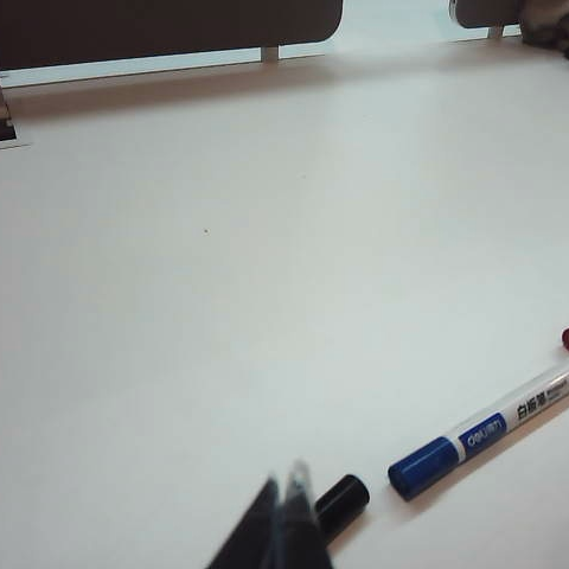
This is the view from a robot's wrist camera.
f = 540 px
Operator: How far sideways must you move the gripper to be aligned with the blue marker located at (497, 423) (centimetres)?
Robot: From here, 8.7 centimetres right.
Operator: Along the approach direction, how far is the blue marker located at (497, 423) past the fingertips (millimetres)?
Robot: 133 millimetres ahead.
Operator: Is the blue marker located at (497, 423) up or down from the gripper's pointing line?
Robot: The gripper should go down.
